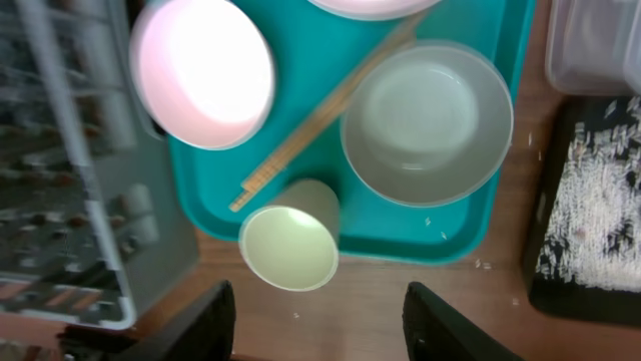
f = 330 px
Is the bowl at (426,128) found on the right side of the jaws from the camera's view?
Yep
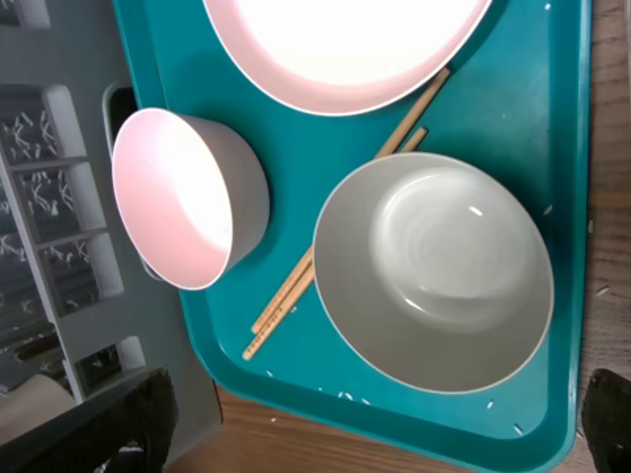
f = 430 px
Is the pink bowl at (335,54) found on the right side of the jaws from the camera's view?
Nope
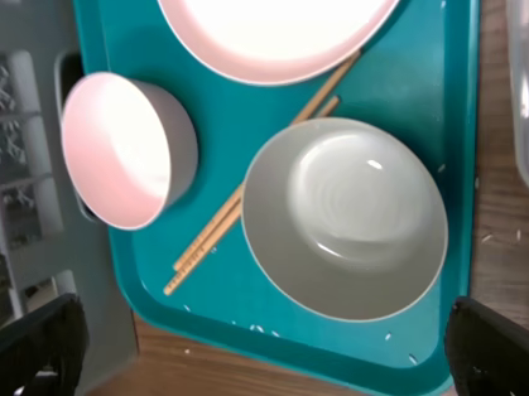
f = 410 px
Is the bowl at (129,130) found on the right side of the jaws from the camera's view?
Nope
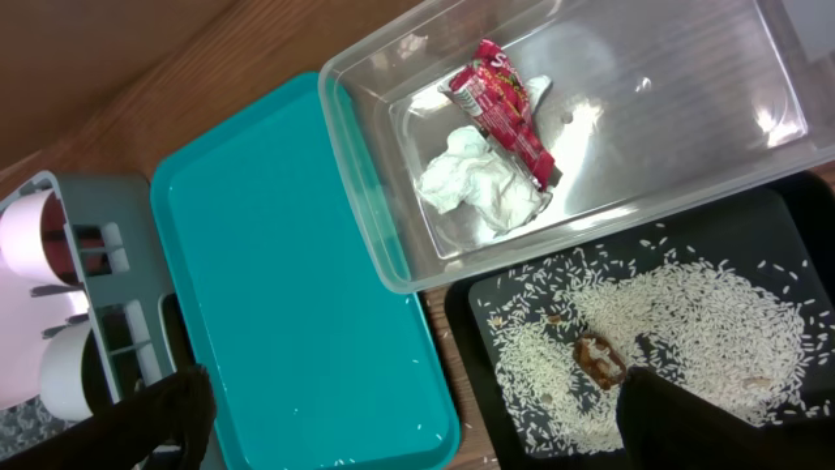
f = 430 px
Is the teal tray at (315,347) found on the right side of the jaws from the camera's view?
Nope
